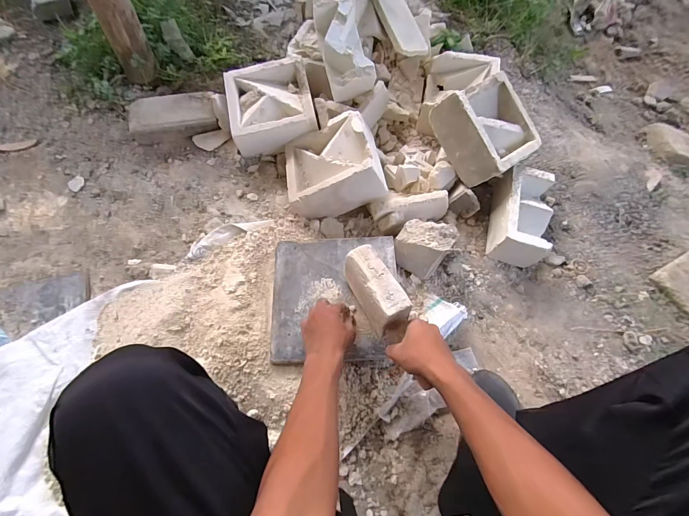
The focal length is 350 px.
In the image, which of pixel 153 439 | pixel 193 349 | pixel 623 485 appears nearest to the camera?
pixel 153 439

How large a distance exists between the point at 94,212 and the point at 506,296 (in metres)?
0.960

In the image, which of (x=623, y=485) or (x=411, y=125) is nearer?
(x=623, y=485)

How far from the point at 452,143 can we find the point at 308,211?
36.0 cm

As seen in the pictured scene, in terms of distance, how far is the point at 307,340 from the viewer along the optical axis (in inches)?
21.80

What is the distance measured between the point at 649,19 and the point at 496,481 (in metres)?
2.156

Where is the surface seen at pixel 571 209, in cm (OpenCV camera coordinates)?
(55.5, -11.8, 85.1)

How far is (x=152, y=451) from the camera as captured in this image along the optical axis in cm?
28.1

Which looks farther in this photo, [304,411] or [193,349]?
[193,349]

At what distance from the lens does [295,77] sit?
0.879 m

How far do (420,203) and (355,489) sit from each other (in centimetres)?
56.4

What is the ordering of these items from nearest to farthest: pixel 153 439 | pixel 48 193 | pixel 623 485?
pixel 153 439, pixel 623 485, pixel 48 193

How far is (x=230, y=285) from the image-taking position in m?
0.680

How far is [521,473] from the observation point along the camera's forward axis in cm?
33.2

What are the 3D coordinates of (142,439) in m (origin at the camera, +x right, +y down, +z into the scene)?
(-0.162, 0.146, 0.280)

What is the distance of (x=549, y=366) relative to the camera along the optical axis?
695 mm

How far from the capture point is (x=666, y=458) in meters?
0.303

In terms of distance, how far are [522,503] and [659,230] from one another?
2.793 feet

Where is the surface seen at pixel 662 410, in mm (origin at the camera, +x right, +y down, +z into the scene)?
(287, 138, 314)

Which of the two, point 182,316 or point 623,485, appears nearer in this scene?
point 623,485

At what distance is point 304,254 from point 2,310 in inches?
23.66

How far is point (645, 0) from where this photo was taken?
63.25 inches

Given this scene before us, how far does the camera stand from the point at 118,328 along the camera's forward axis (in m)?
0.682
